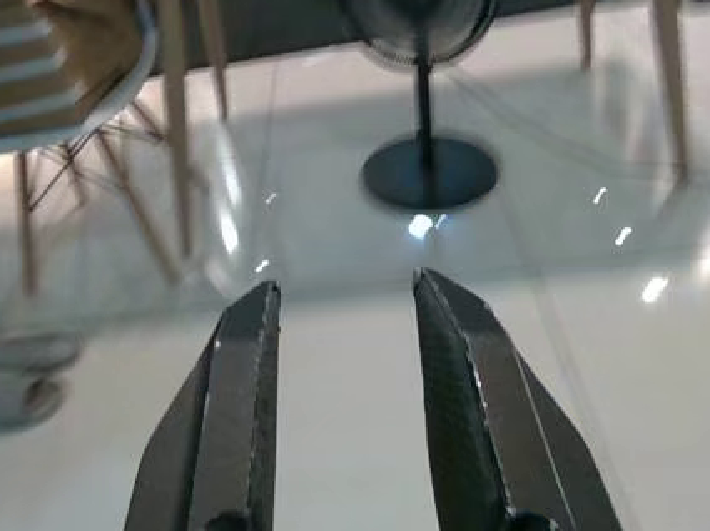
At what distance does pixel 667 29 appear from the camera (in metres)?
1.29

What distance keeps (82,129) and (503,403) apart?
3.910 feet

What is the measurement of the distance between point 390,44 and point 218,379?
4.402ft

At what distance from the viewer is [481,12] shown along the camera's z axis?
1.32 m

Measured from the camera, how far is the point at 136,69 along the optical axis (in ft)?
4.18

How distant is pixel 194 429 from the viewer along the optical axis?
78 mm

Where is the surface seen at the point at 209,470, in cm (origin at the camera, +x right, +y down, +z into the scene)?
(-1.5, 2.1, 7.2)

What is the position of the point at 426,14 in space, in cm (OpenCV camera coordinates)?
(14.0, -49.2, 133.3)

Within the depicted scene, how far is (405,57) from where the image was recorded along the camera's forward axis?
4.432 ft

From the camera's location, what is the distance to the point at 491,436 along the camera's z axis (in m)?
0.08

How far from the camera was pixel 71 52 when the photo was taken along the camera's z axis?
3.604 feet

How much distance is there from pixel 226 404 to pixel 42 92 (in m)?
1.18

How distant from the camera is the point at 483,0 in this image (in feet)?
4.33

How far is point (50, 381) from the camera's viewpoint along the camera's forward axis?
4.118 ft

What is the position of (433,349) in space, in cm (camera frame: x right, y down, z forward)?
(1.1, 1.1, 9.8)
